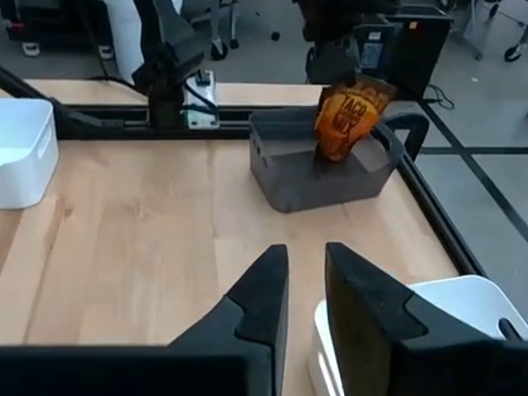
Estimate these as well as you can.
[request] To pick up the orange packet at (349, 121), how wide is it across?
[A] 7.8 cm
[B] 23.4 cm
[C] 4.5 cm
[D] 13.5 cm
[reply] A
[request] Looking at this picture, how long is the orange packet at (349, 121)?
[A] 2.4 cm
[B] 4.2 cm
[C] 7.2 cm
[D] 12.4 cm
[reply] D
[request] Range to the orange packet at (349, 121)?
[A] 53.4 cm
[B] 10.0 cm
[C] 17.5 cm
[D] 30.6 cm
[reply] A
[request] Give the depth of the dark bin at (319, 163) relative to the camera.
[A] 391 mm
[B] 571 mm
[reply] B
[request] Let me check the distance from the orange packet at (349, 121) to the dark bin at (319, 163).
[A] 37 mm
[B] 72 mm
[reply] B
